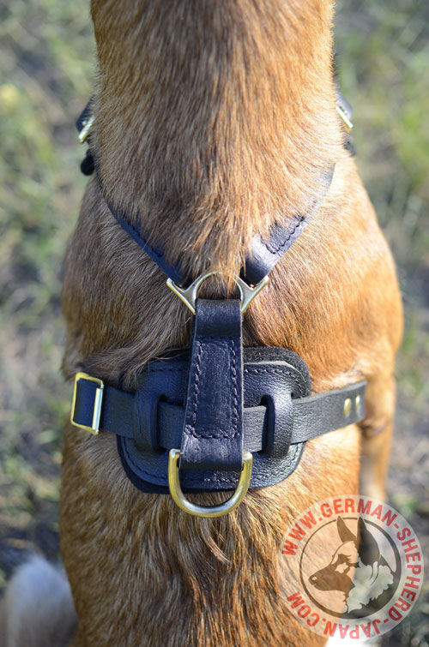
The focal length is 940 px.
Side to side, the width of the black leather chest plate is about 12 centimetres.
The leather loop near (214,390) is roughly 3 centimetres across.
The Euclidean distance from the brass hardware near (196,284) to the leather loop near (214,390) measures 6 centimetres.
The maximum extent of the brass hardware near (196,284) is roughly 6 centimetres.
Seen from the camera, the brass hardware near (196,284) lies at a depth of 55 centimetres.
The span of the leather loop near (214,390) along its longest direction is 10 centimetres.
